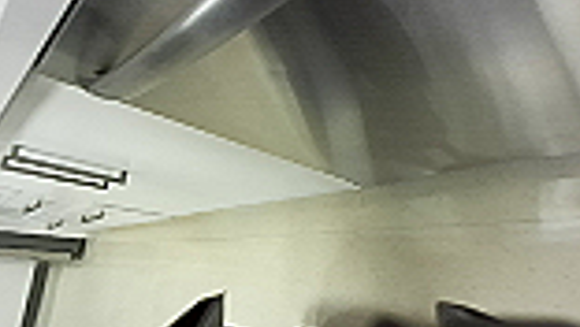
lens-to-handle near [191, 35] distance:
19.7 centimetres
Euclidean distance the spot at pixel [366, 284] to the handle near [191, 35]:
85.1 centimetres
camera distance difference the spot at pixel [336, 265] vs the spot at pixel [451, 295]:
22.2 centimetres
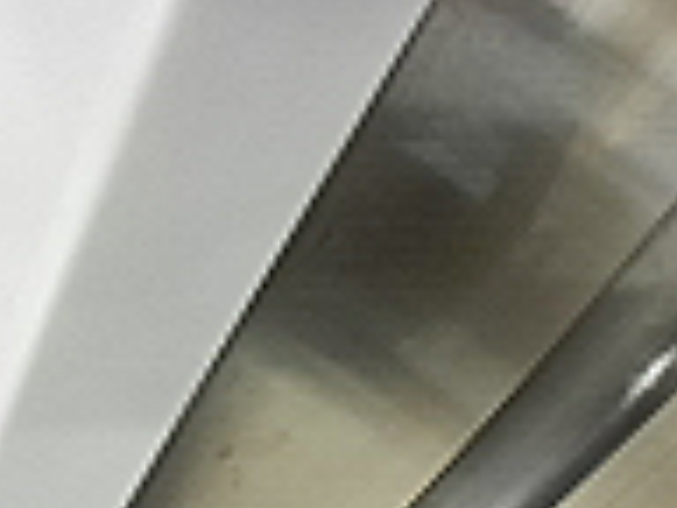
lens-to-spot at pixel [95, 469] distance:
13.1 centimetres
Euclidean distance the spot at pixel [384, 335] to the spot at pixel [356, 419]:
3.4 centimetres
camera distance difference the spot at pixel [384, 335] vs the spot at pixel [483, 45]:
4.8 centimetres
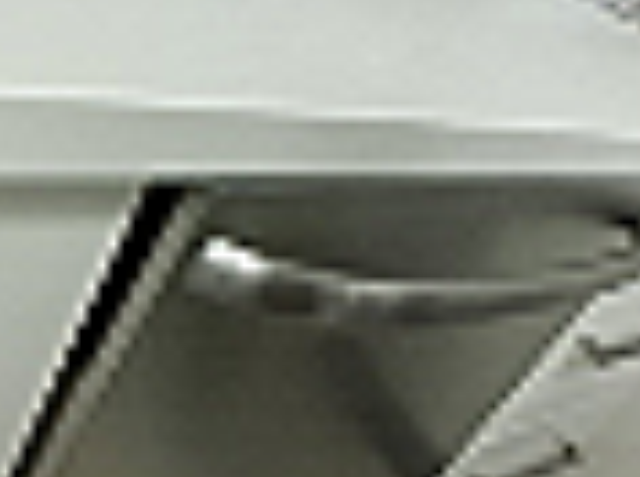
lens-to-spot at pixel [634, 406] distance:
149.8 centimetres
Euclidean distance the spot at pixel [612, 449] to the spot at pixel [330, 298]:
112.8 centimetres
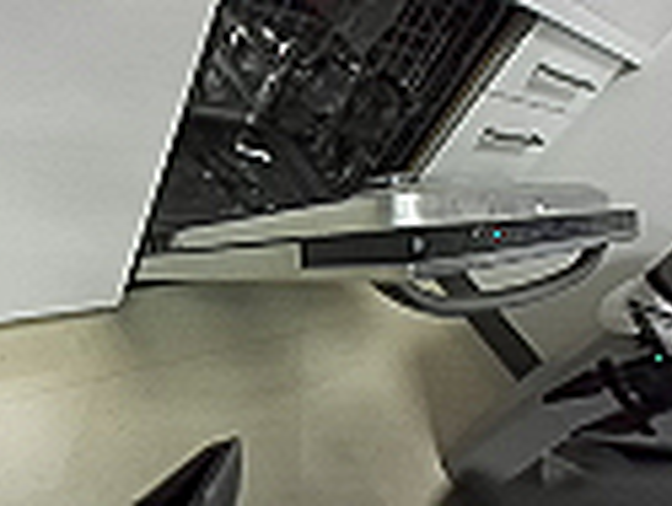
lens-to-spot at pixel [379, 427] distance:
115.8 centimetres
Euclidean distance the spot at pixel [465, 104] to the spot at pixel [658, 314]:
53.2 centimetres
